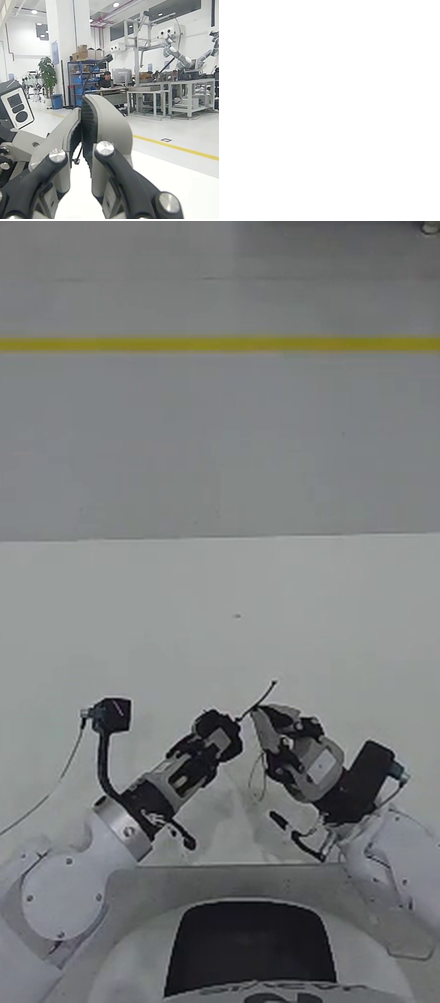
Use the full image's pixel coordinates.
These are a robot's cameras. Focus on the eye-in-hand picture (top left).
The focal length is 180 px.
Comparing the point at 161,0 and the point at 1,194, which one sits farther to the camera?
the point at 161,0

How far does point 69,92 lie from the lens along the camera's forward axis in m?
4.812

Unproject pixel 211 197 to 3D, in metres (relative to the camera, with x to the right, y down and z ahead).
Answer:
(0.226, 0.201, 0.455)

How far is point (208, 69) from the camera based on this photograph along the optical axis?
458.1cm

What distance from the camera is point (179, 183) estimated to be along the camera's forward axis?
506 millimetres

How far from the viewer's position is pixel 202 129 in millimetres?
3143

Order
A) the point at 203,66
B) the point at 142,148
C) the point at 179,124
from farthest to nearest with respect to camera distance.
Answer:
the point at 203,66, the point at 179,124, the point at 142,148

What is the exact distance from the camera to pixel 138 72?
14.134ft

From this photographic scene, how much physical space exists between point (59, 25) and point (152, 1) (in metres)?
4.031

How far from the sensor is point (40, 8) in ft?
21.256

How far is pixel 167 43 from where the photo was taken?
377.3 cm

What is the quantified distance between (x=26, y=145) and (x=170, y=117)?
4.046 m

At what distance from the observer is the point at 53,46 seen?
15.344 ft

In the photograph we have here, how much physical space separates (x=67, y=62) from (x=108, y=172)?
486.2cm

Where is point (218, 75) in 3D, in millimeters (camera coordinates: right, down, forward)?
(2573, -844, 4790)

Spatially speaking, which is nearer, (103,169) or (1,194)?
(1,194)

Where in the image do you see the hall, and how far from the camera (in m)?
(208,143), 2.583 m

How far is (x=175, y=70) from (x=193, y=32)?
114.96 inches
